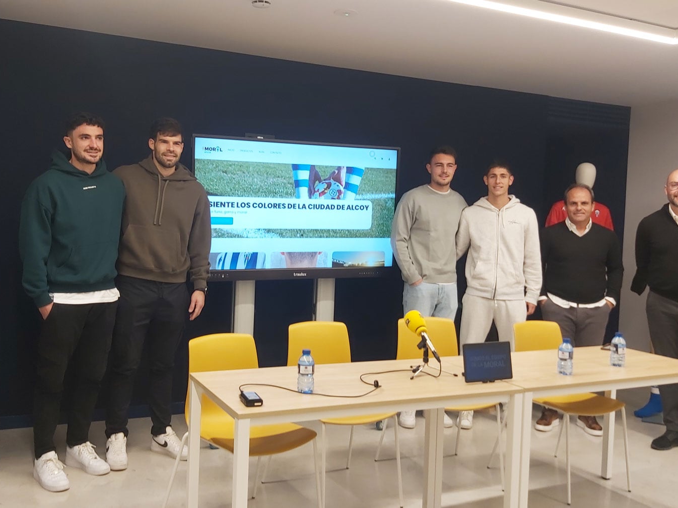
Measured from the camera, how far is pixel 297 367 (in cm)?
285

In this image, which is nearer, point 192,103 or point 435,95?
point 192,103

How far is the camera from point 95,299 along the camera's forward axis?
11.3 ft

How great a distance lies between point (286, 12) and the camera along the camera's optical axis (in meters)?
3.67

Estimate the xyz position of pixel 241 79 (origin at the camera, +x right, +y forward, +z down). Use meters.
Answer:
(-0.71, 4.68, -1.27)

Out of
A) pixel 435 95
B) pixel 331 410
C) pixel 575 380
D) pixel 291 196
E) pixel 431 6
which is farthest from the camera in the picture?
pixel 435 95

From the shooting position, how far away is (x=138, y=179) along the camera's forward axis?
145 inches

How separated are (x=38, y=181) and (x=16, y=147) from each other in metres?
0.87

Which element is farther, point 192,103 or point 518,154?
point 518,154

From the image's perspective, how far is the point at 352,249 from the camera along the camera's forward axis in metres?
4.72

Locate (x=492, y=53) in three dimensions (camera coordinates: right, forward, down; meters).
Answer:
(1.04, 4.51, -1.37)

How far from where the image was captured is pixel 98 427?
422 centimetres

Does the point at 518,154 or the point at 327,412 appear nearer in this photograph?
the point at 327,412

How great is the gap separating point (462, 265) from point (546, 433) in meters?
1.62

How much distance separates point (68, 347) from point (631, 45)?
12.7 ft

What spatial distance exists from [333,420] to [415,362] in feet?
1.64

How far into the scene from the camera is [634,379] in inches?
121

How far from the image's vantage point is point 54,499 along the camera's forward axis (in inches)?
124

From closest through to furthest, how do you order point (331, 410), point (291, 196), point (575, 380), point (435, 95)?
point (331, 410)
point (575, 380)
point (291, 196)
point (435, 95)

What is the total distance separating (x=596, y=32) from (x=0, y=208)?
380 centimetres

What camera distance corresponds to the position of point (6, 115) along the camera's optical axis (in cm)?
394

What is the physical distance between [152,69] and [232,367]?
2.35 m

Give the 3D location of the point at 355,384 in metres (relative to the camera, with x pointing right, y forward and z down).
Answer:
(0.06, 2.69, 0.54)
